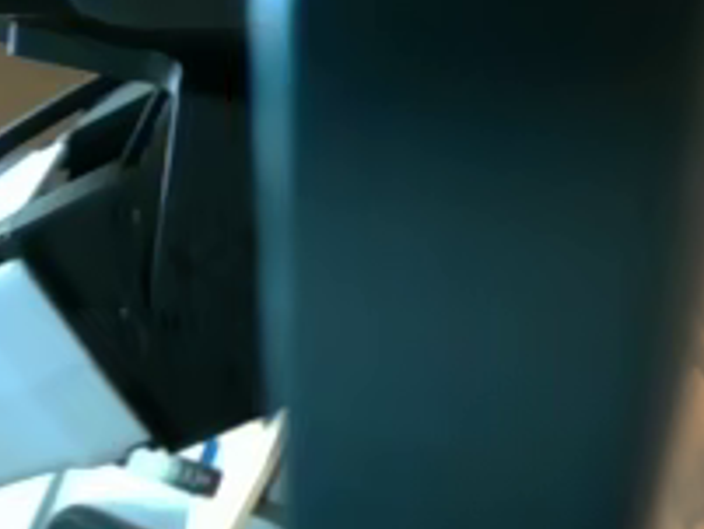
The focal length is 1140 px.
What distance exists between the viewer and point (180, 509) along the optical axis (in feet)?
8.848

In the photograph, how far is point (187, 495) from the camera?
2646mm

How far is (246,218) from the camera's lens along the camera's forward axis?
0.656ft

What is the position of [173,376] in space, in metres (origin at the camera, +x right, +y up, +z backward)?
(-0.034, -0.021, -0.217)

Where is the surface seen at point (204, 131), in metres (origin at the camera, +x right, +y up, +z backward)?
(-0.025, 0.022, -0.193)

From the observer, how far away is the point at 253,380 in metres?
0.214

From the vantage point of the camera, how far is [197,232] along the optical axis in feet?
0.660

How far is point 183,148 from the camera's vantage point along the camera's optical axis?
0.194 meters

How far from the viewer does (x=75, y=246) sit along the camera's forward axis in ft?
0.682

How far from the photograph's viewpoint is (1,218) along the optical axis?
21.8 centimetres

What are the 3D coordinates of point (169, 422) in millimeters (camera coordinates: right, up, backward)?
(-35, -31, -222)

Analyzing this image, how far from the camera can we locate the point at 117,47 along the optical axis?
19.3cm
